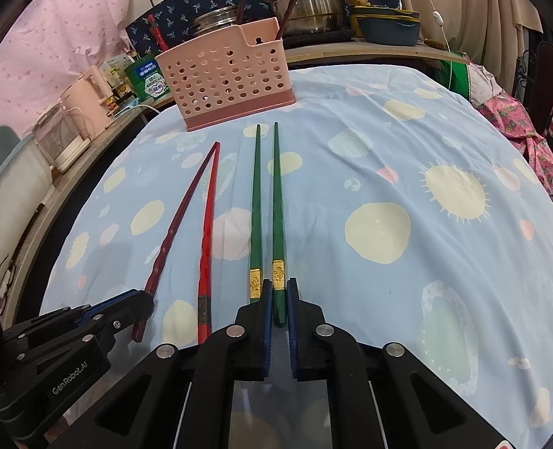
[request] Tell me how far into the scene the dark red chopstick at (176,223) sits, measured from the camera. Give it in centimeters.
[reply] Its depth is about 19 cm.
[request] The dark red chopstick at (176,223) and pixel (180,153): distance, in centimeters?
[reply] My estimate is 14 cm.
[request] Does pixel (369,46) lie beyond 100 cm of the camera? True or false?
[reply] false
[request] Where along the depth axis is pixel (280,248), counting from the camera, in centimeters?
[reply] Depth: 14 cm.
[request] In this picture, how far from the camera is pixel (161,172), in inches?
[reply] Roughly 10 in from the viewpoint.
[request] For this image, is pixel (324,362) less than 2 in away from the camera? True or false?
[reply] false
